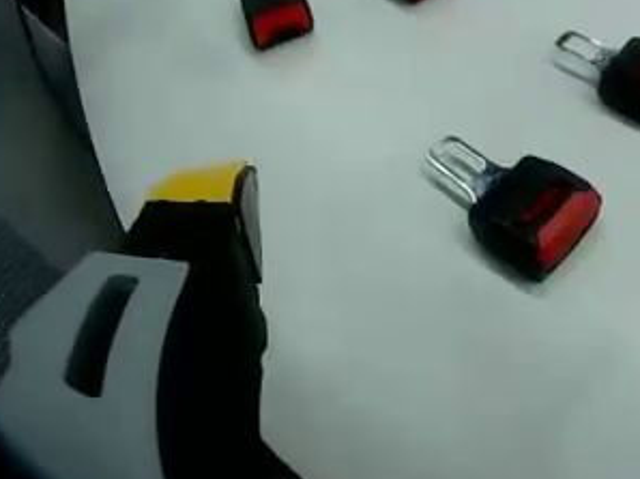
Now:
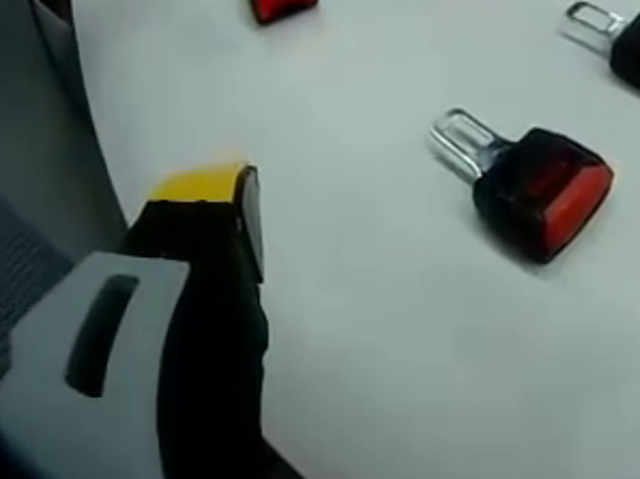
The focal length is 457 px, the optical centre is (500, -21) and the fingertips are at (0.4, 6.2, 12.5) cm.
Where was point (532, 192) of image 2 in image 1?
[525, 216]
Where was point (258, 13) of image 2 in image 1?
[255, 38]
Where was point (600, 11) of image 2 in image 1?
[588, 41]
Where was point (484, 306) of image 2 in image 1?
[479, 323]
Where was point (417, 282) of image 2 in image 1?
[414, 301]
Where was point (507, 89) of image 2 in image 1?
[499, 117]
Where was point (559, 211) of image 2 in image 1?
[551, 234]
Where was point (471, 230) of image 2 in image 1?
[466, 252]
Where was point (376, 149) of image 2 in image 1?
[372, 171]
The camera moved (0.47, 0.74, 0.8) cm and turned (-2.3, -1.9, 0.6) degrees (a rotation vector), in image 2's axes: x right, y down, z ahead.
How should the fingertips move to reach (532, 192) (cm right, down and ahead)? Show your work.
Match in image 1: (525, 216)
Lens distortion: noticeable, but triangulation still works here
With the camera's turn undone = (525, 216) rotated by (2.3, 1.9, -0.6) degrees = (542, 193)
Parallax in x = 542 − 532 = 10 px
Pixels from centre = 542 − 500 = 42 px
Depth = (focal length × move right − pixels from centre × move ahead) ÷ parallax = (457 × 0.47 − 42 × 0.8) ÷ 10 = (214.79 − 33.6) ÷ 10 = 181.19 ÷ 10 = 18.1 cm
Right of the camera ≈ 1.4 cm
Down from the camera ≈ 9.2 cm
From the fingertips = (right, down, depth) − fingertips = (1.4, 9.2, 18.1) − (0.4, 6.2, 12.5) = (1.0, 3.0, 5.6) cm
Between the fingers? no
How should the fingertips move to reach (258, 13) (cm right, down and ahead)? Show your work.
Match in image 1: (255, 38)
Lens distortion: too large to triangulate
Estimated depth ≈ 29.1 cm
Right of the camera ≈ -17.2 cm
Down from the camera ≈ 2.5 cm
From the fingertips = (right, down, depth) − fingertips = (-17.2, 2.5, 29.1) − (0.4, 6.2, 12.5) = (-17.6, -3.7, 16.6) cm
Between the fingers? no
